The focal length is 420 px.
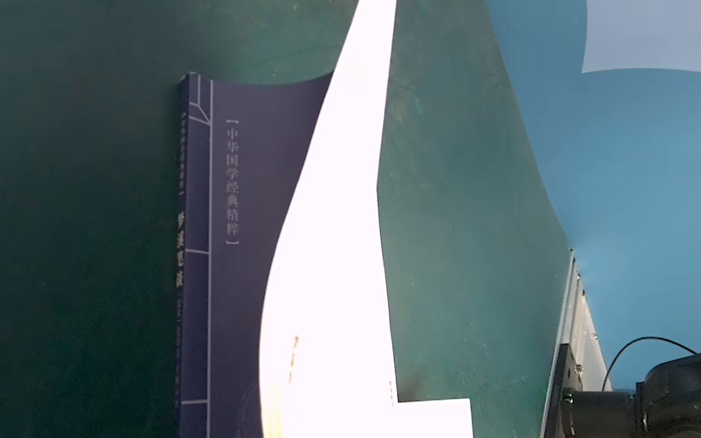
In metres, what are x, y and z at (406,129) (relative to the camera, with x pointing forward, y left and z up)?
(0.307, -0.037, 0.058)

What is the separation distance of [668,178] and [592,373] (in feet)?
0.891

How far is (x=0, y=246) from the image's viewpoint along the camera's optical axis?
0.329 ft

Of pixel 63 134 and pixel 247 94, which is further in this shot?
pixel 247 94

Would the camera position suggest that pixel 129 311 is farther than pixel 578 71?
No

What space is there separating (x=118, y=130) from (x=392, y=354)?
0.174 meters

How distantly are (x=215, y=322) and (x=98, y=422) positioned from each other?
44mm

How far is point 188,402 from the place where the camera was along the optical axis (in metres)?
0.129

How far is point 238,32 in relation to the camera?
188 mm

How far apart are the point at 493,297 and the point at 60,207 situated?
350 mm

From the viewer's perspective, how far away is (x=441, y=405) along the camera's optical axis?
10.47 inches

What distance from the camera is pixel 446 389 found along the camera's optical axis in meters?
0.283

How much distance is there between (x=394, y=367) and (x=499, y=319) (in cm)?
18.2

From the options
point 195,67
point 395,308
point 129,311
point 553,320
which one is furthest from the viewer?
point 553,320

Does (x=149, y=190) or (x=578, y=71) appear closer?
(x=149, y=190)

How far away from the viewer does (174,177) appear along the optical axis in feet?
0.478

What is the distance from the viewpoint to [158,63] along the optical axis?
0.150 metres

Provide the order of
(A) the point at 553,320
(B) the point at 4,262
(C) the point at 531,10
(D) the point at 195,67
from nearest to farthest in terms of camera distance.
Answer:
(B) the point at 4,262 → (D) the point at 195,67 → (A) the point at 553,320 → (C) the point at 531,10

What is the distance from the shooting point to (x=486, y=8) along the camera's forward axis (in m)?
0.568

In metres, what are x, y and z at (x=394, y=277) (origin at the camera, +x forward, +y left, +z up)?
(0.257, -0.025, -0.034)

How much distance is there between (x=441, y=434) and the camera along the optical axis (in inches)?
10.16

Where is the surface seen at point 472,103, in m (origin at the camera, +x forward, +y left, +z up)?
(0.437, -0.117, 0.105)

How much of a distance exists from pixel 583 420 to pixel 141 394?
0.466m
